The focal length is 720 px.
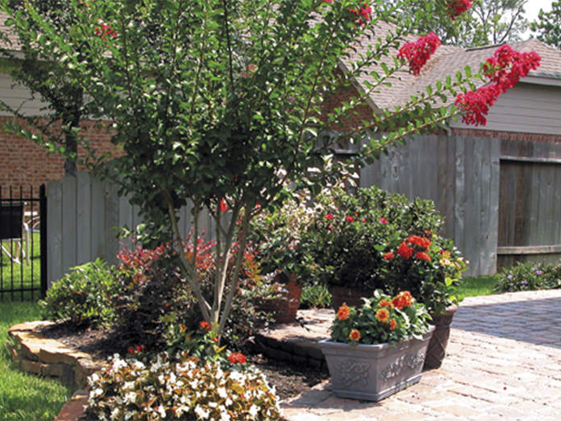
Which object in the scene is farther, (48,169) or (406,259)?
(48,169)

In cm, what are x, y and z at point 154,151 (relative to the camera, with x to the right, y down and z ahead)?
(-69, -32, 396)

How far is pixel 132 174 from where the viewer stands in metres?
4.03

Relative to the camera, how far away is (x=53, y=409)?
4.38 m

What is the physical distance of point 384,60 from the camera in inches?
618

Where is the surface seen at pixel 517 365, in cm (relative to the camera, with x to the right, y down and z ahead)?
(163, 107, 496)

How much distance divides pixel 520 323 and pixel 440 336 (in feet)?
6.82

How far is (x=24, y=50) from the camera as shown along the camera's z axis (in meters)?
7.81

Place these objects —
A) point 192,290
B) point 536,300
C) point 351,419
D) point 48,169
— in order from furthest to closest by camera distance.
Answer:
point 48,169, point 536,300, point 192,290, point 351,419

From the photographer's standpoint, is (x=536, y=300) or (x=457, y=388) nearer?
(x=457, y=388)

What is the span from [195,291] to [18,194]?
1159 centimetres

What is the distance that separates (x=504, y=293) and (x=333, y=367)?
5.00 metres

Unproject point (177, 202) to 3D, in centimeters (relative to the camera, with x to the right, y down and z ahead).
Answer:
(-61, -5, 425)

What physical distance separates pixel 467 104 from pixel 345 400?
191 centimetres

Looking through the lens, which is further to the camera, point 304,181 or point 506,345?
point 506,345

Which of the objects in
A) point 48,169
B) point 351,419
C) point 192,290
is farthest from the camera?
point 48,169

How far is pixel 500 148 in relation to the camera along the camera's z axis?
10.6 meters

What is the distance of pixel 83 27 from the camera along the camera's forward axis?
4.00m

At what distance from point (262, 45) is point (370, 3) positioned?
0.63 meters

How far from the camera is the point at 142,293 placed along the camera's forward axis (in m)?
4.91

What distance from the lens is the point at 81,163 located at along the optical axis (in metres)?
4.27

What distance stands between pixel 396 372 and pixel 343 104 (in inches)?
64.1

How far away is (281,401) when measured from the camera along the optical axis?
4.16m
